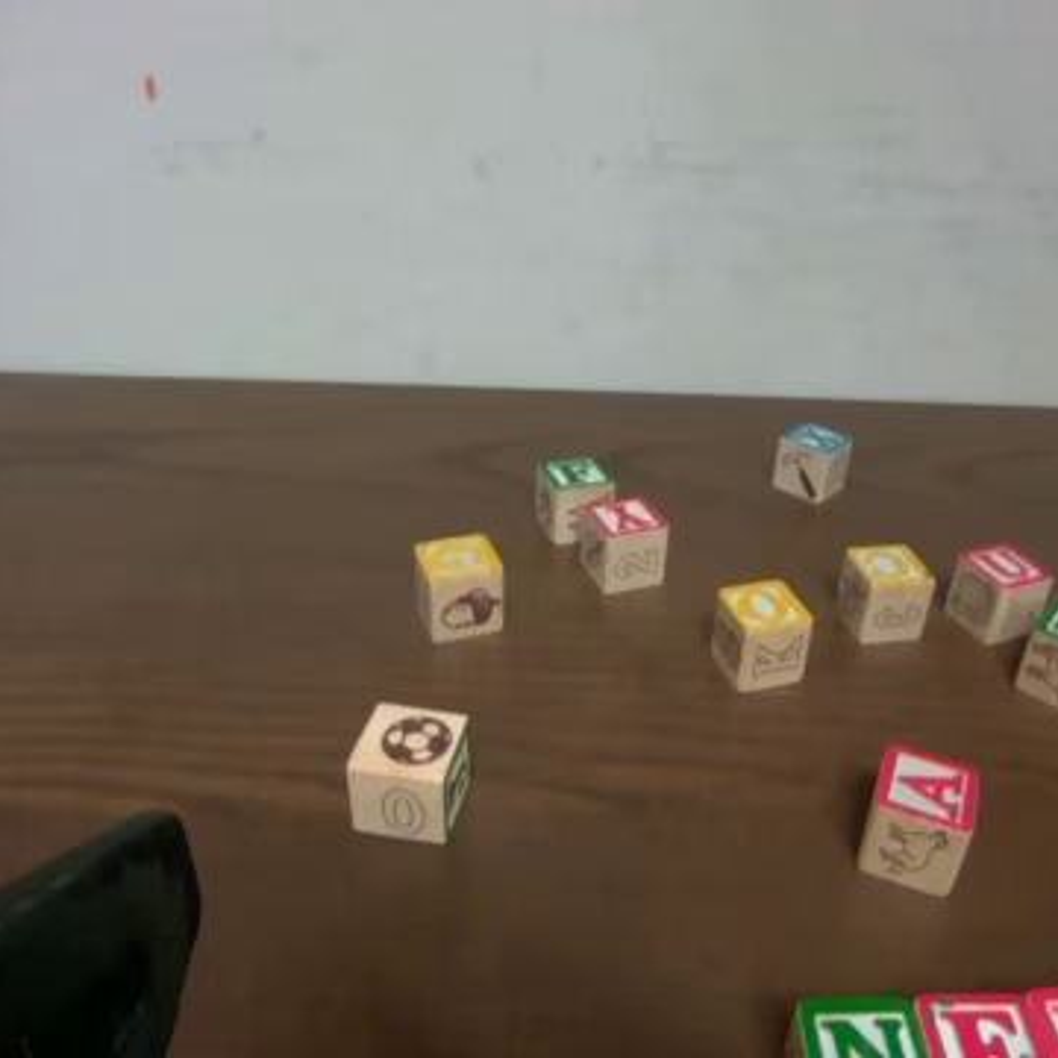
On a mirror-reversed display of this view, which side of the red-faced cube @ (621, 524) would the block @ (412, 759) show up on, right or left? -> right
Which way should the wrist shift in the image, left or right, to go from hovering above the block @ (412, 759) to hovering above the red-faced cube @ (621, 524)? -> right
